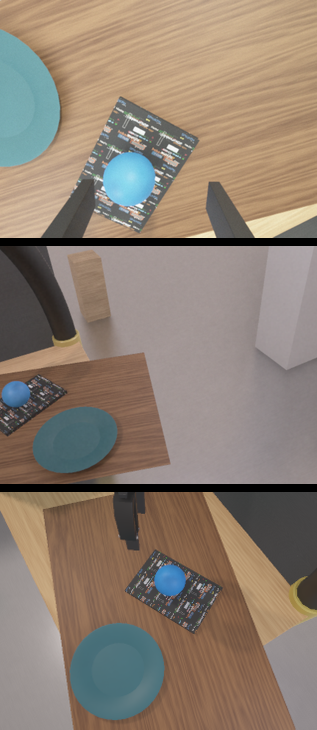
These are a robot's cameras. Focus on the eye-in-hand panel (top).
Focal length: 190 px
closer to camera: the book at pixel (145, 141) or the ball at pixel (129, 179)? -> the ball
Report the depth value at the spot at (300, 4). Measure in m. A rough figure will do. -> about 0.24m
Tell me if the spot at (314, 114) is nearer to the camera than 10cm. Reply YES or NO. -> NO
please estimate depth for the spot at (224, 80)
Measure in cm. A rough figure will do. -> about 26cm
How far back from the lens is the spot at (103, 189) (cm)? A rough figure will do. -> about 30cm
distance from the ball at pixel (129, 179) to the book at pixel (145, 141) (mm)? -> about 68mm
